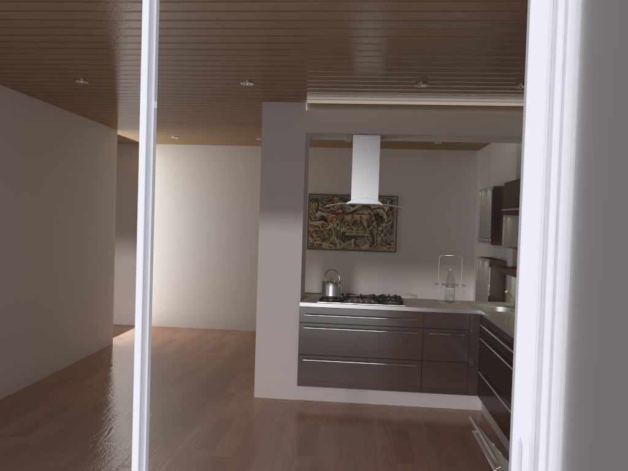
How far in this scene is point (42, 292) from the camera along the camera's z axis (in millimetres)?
5314

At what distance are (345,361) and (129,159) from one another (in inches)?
196

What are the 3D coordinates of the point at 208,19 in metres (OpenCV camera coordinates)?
(-0.57, -1.16, 2.93)

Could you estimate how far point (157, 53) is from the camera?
1.55m

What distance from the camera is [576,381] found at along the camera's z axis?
4.61 feet

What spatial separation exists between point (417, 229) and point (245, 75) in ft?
14.3

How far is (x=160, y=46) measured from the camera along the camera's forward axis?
3.43 metres

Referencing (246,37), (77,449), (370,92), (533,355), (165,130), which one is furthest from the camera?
(165,130)

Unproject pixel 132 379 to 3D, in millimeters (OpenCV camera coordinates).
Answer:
(-1803, 1437, 5412)

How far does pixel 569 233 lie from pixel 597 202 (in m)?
0.10

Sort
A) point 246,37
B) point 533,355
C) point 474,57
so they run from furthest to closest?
point 474,57 → point 246,37 → point 533,355

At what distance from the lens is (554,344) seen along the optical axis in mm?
1415

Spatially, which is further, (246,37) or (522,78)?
(522,78)

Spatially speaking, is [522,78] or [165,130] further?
[165,130]

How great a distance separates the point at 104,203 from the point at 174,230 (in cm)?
159

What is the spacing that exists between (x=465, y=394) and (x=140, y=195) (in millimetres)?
4002

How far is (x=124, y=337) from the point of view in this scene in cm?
728

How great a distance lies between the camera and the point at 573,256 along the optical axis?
140cm

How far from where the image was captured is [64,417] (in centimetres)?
435

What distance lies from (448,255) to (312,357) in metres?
1.60

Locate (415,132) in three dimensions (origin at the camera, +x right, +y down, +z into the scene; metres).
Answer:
(0.90, -0.91, 4.82)

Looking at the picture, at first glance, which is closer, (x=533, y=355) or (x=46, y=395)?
(x=533, y=355)

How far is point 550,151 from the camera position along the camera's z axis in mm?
1431
